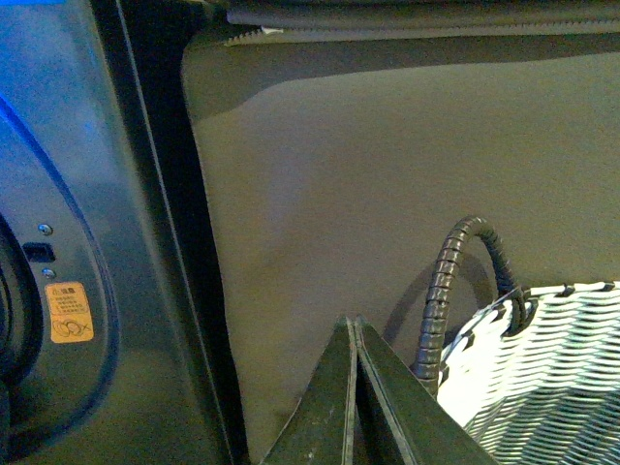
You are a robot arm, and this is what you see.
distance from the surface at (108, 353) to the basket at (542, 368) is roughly 370 millimeters
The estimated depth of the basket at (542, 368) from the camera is 329 millimeters.
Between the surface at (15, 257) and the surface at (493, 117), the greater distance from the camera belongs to the surface at (15, 257).
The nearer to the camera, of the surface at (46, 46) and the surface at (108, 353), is the surface at (46, 46).
